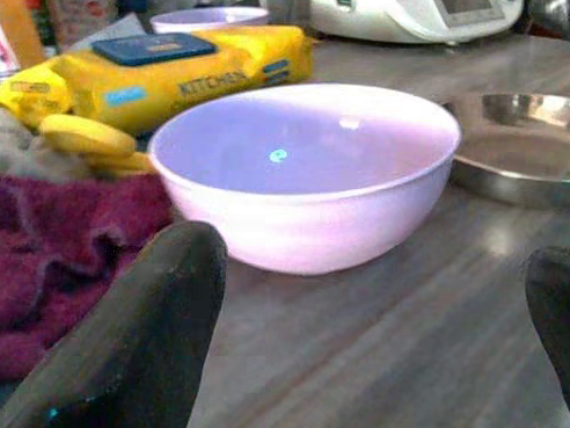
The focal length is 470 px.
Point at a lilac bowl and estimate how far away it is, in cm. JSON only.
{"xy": [306, 168], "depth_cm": 26.2}
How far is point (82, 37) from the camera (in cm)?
47.7
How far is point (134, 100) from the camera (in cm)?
32.9
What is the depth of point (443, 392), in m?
0.165
